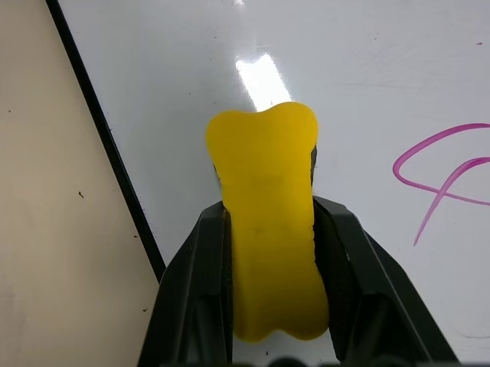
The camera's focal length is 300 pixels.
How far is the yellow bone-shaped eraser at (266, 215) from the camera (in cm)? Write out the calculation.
Physical size ≈ 6.0 cm
Edges: (260, 112), (273, 331)
Size in pixels = √((273 − 260)² + (331 − 112)²) = 219 px
Depth = focal length × physical size / size in pixels = 300 × 6.0 / 219 = 8.2 cm
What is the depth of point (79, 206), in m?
0.121
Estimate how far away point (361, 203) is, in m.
0.116
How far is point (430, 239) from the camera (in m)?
0.114
